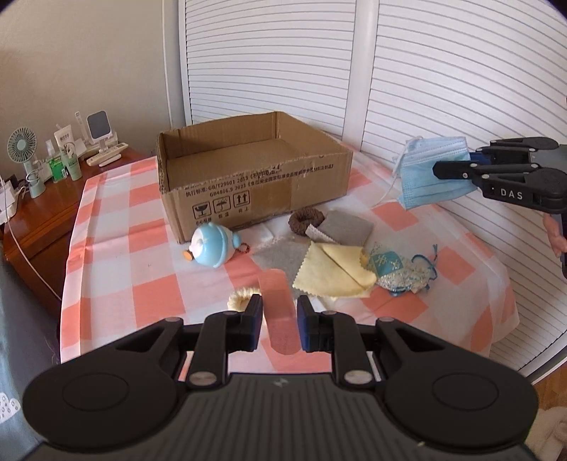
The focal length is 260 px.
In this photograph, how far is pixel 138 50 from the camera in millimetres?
704

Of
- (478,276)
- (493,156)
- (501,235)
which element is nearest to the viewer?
(493,156)

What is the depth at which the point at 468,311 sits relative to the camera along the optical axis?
0.238m

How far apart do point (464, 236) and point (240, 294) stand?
33.6cm

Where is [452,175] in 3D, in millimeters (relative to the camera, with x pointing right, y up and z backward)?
(167, 62, -215)

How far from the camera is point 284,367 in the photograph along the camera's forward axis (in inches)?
8.15

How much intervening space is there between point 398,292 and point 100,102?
107.3cm

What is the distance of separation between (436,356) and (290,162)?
0.276m

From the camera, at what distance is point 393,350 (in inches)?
2.82

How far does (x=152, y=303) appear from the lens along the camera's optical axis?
25.0 centimetres

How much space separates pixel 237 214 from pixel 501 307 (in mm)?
386

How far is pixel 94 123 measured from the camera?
1.862 ft

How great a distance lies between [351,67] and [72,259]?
624 millimetres

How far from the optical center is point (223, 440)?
0.130 ft

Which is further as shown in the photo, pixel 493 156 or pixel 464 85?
pixel 464 85

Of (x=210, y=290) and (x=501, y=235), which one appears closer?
(x=210, y=290)

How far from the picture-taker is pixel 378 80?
456mm

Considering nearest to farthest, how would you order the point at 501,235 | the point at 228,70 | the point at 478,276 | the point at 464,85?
the point at 478,276
the point at 464,85
the point at 501,235
the point at 228,70

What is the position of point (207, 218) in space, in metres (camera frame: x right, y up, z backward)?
(-0.087, 0.023, -0.302)

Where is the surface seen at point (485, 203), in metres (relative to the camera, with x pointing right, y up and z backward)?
(0.426, 0.073, -0.429)

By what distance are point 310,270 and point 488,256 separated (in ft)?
0.920

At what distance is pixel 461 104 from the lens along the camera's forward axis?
368mm

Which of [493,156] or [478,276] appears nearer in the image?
[493,156]
